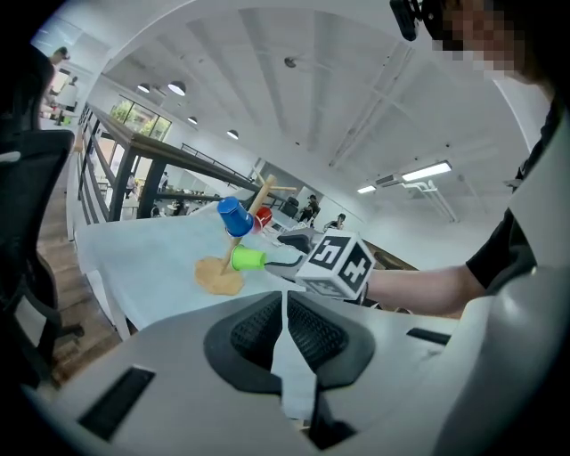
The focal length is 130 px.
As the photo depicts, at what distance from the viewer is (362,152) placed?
3487 mm

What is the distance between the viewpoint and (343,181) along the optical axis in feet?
17.981

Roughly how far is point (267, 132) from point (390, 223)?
633.3cm

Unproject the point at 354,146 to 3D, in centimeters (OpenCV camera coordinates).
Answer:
(207.7, -232.5, 336.2)

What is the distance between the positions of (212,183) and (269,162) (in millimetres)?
2721

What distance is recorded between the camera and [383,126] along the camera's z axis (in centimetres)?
214.0

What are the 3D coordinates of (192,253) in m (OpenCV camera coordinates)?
(-0.304, 0.094, 0.400)

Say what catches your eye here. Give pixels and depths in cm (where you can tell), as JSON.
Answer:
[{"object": "red cup", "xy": [263, 219], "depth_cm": 39.1}, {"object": "worktop", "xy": [143, 259]}]

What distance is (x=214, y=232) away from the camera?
60.4 cm

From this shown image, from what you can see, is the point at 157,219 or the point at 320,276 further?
the point at 157,219

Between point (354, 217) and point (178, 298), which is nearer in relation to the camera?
point (178, 298)

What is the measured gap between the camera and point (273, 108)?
368.6 centimetres

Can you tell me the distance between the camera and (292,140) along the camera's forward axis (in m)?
5.353

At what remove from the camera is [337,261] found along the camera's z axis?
0.507 feet

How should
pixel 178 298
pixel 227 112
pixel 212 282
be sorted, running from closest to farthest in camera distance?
pixel 178 298, pixel 212 282, pixel 227 112

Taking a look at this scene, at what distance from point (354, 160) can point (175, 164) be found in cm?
516.8

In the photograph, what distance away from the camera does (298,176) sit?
565.3 cm

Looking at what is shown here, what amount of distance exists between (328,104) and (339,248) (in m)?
3.922
